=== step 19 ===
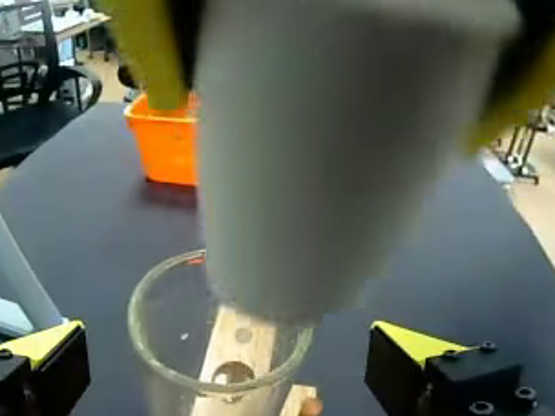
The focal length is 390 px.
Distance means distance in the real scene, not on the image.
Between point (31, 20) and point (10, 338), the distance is 68 in.
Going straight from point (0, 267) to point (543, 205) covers 104 in.
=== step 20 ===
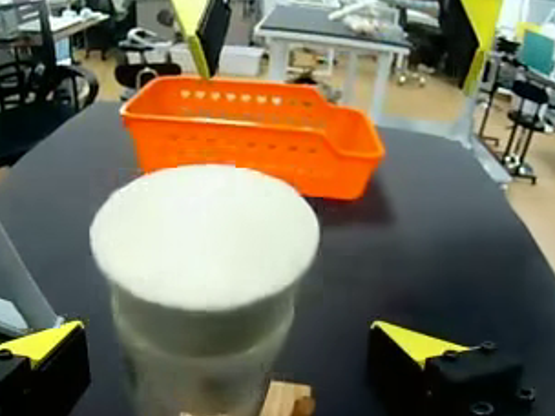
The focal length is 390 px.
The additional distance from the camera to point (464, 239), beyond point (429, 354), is 13 in.
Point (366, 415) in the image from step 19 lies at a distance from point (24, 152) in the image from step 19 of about 50 in.
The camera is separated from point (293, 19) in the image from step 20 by 74 in.
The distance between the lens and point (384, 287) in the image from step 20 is 13 in.
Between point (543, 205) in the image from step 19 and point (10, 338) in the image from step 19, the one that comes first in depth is point (10, 338) in the image from step 19.
